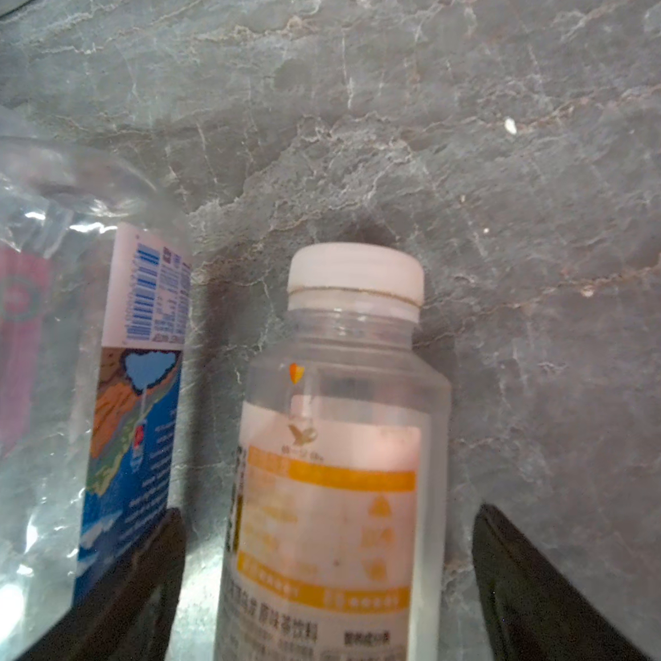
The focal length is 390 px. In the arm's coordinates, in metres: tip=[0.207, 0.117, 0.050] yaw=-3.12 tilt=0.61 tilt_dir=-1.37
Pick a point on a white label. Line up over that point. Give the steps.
White label: pixel (150, 265)
Going straight down, the gripper lands at: (320, 529)
Offset right in the image ≈ -0.046 m
Offset up in the image ≈ 0.063 m
Image right, in the arm's axes = (cos(yaw), sin(yaw)) = (cos(-3.12), sin(-3.12)) = (-1.000, -0.022)
Image up, in the arm's axes = (-sin(yaw), cos(yaw)) = (0.022, -1.000)
Move = offset right × image right + offset up × image up = -0.046 × (-1.000, -0.022) + 0.063 × (0.022, -1.000) = (0.047, -0.062) m
Target = tip + move = (0.207, 0.117) + (0.047, -0.062) = (0.254, 0.055) m
Length of the move = √(0.047² + (-0.062)²) = 0.078 m
Lined up before the move (within 0.02 m)? 0.078 ≥ 0.02, so no
